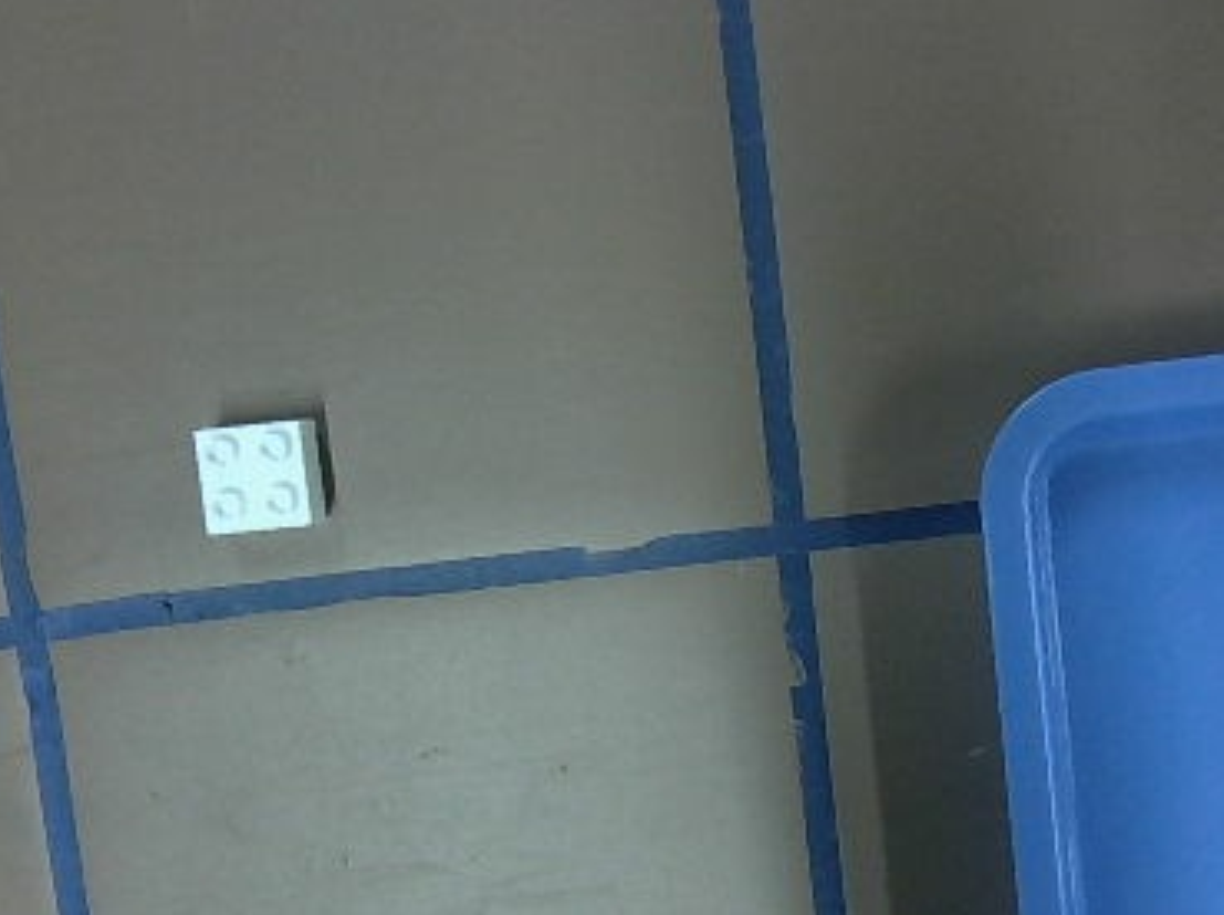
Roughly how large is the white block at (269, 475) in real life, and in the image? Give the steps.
Physical span ≈ 3.5 cm
Edges: (201, 484), (320, 470)
Span in pixels = sqrt((320 - 201)^2 + (484 - 470)^2) = 120 px
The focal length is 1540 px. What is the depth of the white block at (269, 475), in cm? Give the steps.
Distance from the camera = focal length * physical span / span in pixels = 1540 * 3.5 / 120 = 44.9 cm
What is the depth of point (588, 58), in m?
0.464
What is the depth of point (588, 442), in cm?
47.5
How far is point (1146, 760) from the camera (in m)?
0.480
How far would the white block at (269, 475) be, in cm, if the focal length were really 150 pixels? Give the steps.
Distance from the camera = focal length * physical span / span in pixels = 150 * 3.5 / 120 = 4.4 cm
